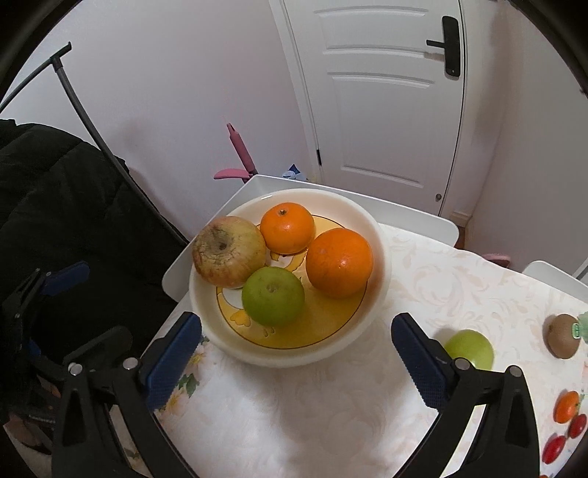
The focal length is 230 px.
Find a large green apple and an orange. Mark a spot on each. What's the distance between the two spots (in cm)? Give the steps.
Large green apple: at (272, 296), depth: about 17.0 cm
Orange: at (340, 257), depth: about 17.5 cm
Offset across the image: about 6.0 cm
Depth offset = 17.5 - 17.0 = 0.5 cm
Distance = sqrt(offset across the image^2 + depth offset^2) = sqrt(6.0^2 + 0.5^2) = 6.0 cm
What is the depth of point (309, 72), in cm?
83.2
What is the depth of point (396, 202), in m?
1.223
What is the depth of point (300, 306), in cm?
18.2
